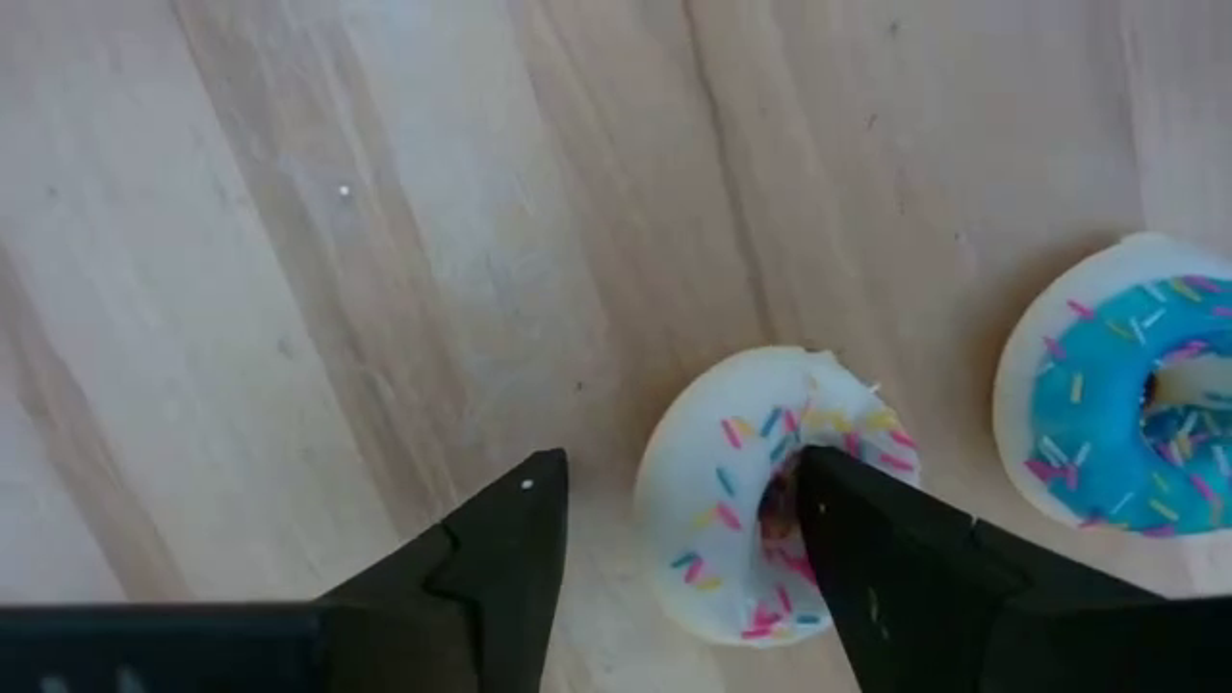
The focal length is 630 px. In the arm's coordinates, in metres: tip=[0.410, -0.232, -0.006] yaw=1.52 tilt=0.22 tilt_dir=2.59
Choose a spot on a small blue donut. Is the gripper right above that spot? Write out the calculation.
Small blue donut: pixel (1129, 401)
Going straight down, the gripper lands at: (678, 461)
Offset right in the picture ~ 0.063 m
Offset up in the picture ~ 0.014 m
Picture right, in the arm's axes = (cos(yaw), sin(yaw)) = (cos(1.52), sin(1.52)) = (0.051, 0.999)
Picture up, in the arm's axes = (-sin(yaw), cos(yaw)) = (-0.999, 0.051)
Move = offset right * picture right + offset up * picture up = 0.063 * (0.051, 0.999) + 0.014 * (-0.999, 0.051) = (-0.011, 0.064) m
Target = tip + move = (0.410, -0.232) + (-0.011, 0.064) = (0.399, -0.168) m
Distance to move = sqrt((-0.011)**2 + 0.064**2) = 0.065 m
Lined up (within 0.02 m)? 0.065 >= 0.02, so no
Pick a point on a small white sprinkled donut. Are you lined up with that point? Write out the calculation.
Small white sprinkled donut: pixel (757, 505)
Going straight down, the gripper lands at: (678, 461)
Offset right in the picture ~ 0.009 m
Offset up in the picture ~ -0.004 m
Picture right, in the arm's axes = (cos(yaw), sin(yaw)) = (cos(1.52), sin(1.52)) = (0.051, 0.999)
Picture up, in the arm's axes = (-sin(yaw), cos(yaw)) = (-0.999, 0.051)
Move = offset right * picture right + offset up * picture up = 0.009 * (0.051, 0.999) + (-0.004) * (-0.999, 0.051) = (0.004, 0.009) m
Target = tip + move = (0.410, -0.232) + (0.004, 0.009) = (0.414, -0.223) m
Distance to move = sqrt(0.004**2 + 0.009**2) = 0.010 m
Lined up (within 0.02 m)? 0.010 < 0.02, so yes
